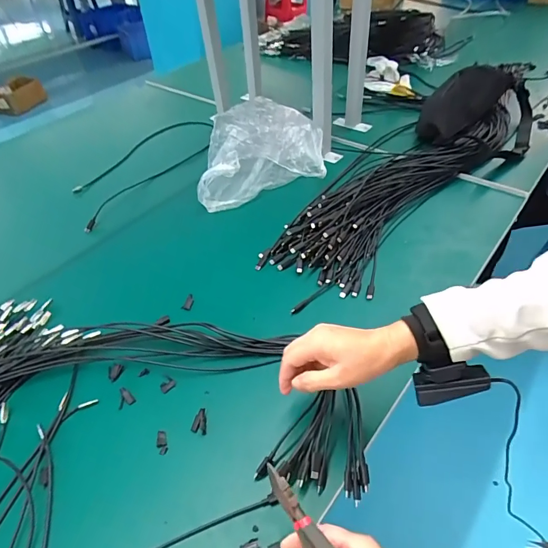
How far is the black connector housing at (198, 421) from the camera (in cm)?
50.2
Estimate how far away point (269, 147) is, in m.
0.793
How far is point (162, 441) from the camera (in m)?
0.488
